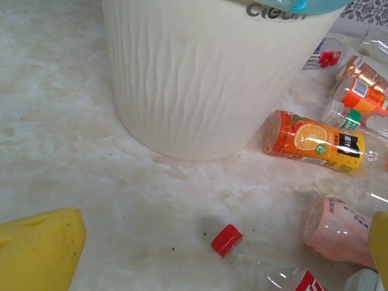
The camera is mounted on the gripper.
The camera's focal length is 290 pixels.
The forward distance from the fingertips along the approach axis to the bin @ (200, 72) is 17.0 centimeters.
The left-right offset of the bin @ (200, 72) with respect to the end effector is 2.3 centimeters left.
